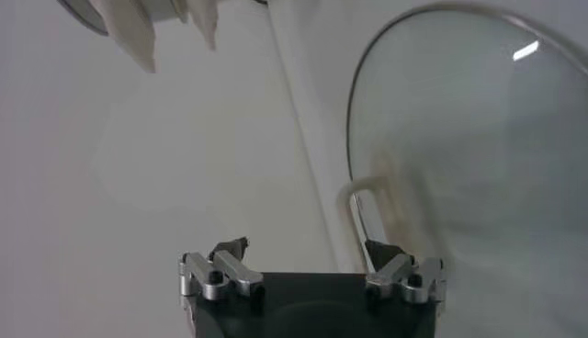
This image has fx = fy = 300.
viewer distance to the surface at (569,158) ... 13.2 cm
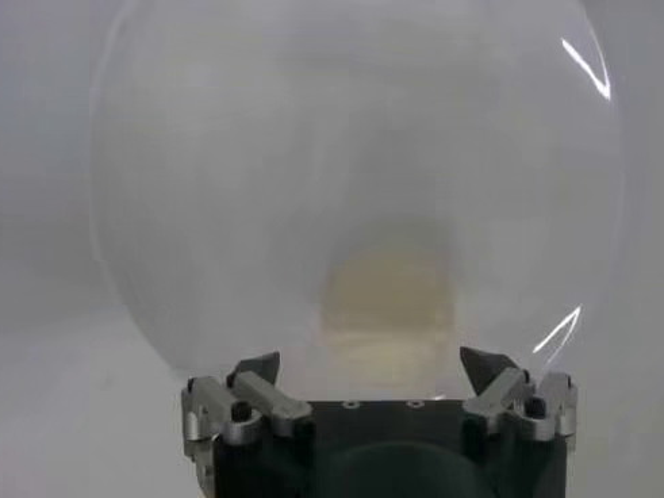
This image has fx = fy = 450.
viewer distance to the surface at (264,478) ... 13.1 cm
